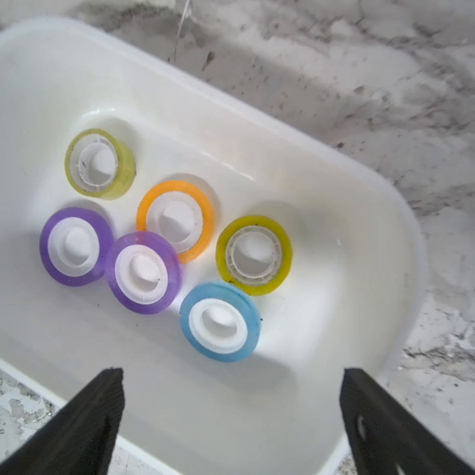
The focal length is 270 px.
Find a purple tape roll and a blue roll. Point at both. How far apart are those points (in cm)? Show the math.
Purple tape roll: at (76, 241), depth ~ 19.8 cm
Blue roll: at (219, 310), depth ~ 18.8 cm
Difference across the image ~ 11.6 cm
Depth difference = 19.8 - 18.8 = 1.0 cm
Straight-line distance = sqrt(difference across the image**2 + depth difference**2) = sqrt(11.6**2 + 1.0**2) = 11.6 cm
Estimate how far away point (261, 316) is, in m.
0.187
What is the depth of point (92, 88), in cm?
17.1
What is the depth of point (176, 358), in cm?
19.5
